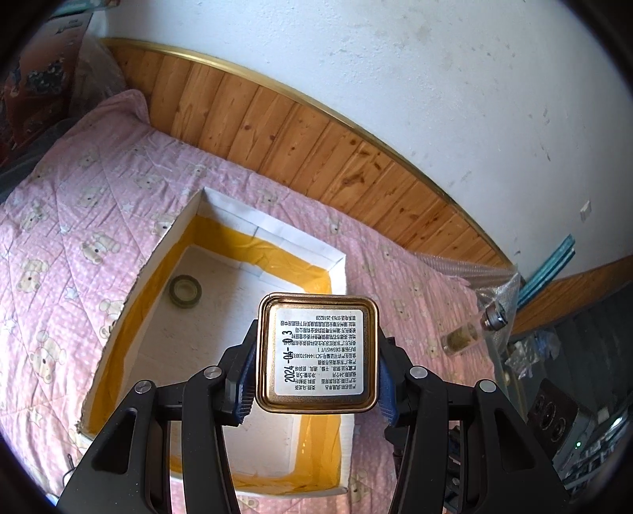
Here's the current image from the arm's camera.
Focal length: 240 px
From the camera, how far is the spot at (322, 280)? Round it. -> 38 cm
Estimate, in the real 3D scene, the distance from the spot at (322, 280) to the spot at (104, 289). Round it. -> 33 cm
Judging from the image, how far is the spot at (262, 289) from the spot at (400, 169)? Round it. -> 45 cm
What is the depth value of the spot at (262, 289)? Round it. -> 39 cm
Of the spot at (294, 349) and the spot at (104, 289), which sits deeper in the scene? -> the spot at (104, 289)
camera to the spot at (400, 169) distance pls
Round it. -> 57 cm
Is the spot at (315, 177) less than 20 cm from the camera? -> no
